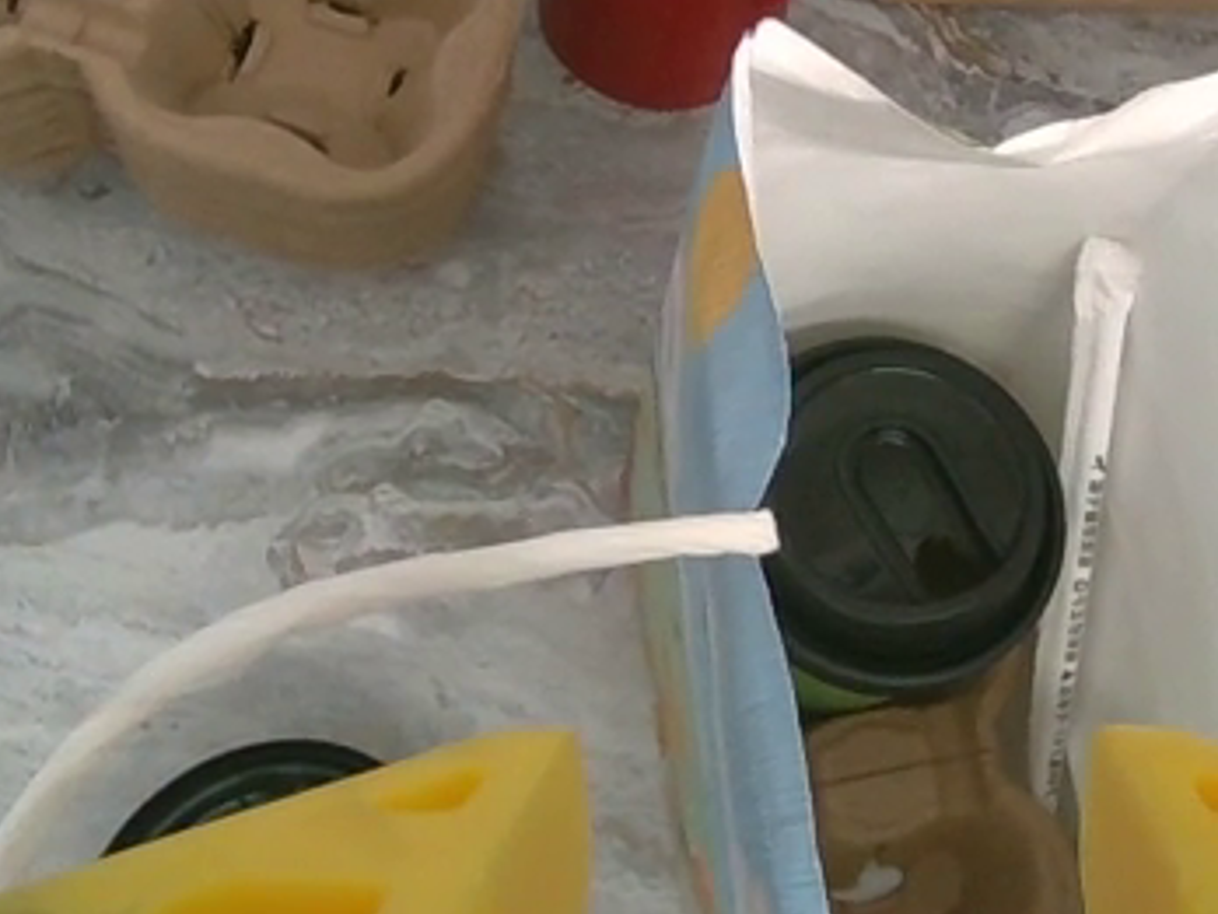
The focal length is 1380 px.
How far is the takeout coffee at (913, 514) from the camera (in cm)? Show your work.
True size ≈ 8.6 cm
Edge pixels: (913, 341), (913, 702)
Apparent size = 702 - 341 = 361 px
Depth = focal length · true size / apparent size = 1380 · 8.6 / 361 = 32.9 cm
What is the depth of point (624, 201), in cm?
48.4
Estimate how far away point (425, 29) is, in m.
0.425
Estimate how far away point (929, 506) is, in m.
0.328
